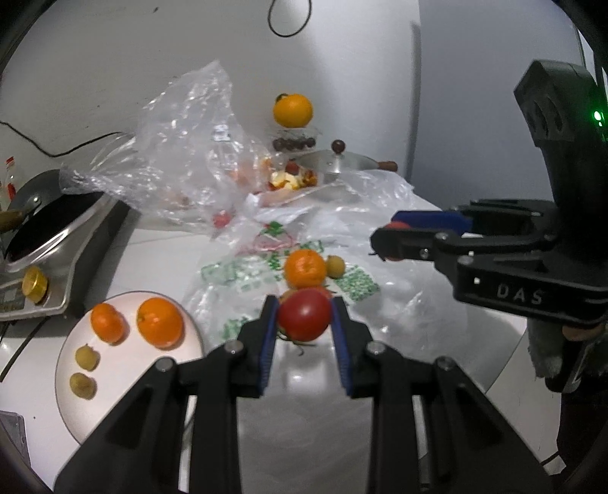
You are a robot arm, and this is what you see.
Does moving the red tomato at pixel (304, 318) to where the small yellowish fruit at pixel (335, 266) is mean moving it farther from the camera or closer to the camera?
Farther.
i want the printed plastic bag at pixel (353, 283) where the small yellowish fruit at pixel (335, 266) is. how far left/right, up/down and forward/back in camera terms? (Unit: centimetres)
2.2cm to the left; 2.0cm up; 0.2cm back.
Hey, quick question: would the red tomato at pixel (304, 318) be narrow enough for the gripper if the fingers open to 1cm?
No.
